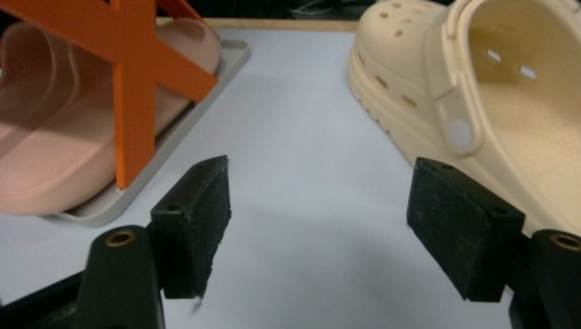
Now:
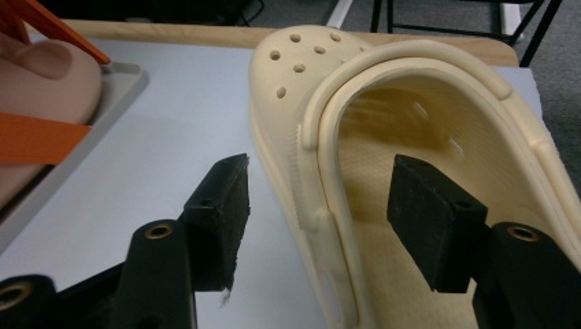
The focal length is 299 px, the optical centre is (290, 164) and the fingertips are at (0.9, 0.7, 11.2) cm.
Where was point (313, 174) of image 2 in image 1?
[453, 54]
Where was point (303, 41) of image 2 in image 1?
[403, 6]
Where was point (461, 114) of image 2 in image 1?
[538, 34]
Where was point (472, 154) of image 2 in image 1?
[544, 70]
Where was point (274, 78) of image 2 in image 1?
[387, 28]
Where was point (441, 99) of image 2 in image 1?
[524, 26]
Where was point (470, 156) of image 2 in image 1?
[542, 73]
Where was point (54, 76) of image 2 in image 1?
[196, 39]
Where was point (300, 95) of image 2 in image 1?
[416, 31]
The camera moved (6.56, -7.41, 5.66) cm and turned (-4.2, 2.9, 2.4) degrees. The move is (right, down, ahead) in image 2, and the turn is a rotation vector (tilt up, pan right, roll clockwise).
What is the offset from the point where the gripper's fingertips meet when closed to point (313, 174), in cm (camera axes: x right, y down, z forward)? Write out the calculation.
In image 1: (453, 54)
Lens distortion: small
With the camera's turn undone = (453, 54) rotated by (4.2, -2.9, -2.4) degrees = (433, 25)
Disparity in y = 25 - 174 = -149 px
Pixels from centre = 25 - 164 = -139 px
Depth = (focal length * move down - pixels from centre * move ahead) / disparity = (299 * (-7.41) - (-139) * 5.66) / (-149) = (-2215.59 - (-786.74)) / (-149) = -1428.85 / (-149) = 9.6 cm
Right of the camera = (x - centre x) * depth / focal length = (313 - 290) * 9.6 / 299 = 0.7 cm
Down from the camera = (y - centre y) * depth / focal length = (174 - 164) * 9.6 / 299 = 0.3 cm
From the fingertips = (right, down, depth) - fingertips = (0.7, 0.3, 9.6) - (0.9, 0.7, 11.2) = (-0.2, -0.4, -1.6) cm
Between the fingers? yes
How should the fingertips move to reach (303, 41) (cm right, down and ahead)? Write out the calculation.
In image 1: (403, 6)
Lens distortion: small
With the camera's turn undone = (403, 6) rotated by (4.2, -2.9, -2.4) degrees = (383, -25)
Disparity in x = 383 - 303 = 80 px
Pixels from centre = 383 - 290 = 93 px
Depth = (focal length * move right - pixels from centre * move ahead) / disparity = (299 * 6.56 - 93 * 5.66) / 80 = (1961.44 - 526.38) / 80 = 1435.06 / 80 = 17.9 cm
Right of the camera = (x - centre x) * depth / focal length = (303 - 290) * 17.9 / 299 = 0.8 cm
Down from the camera = (y - centre y) * depth / focal length = (41 - 164) * 17.9 / 299 = -7.4 cm
From the fingertips = (right, down, depth) - fingertips = (0.8, -7.4, 17.9) - (0.9, 0.7, 11.2) = (-0.1, -8.1, 6.7) cm
Between the fingers? no
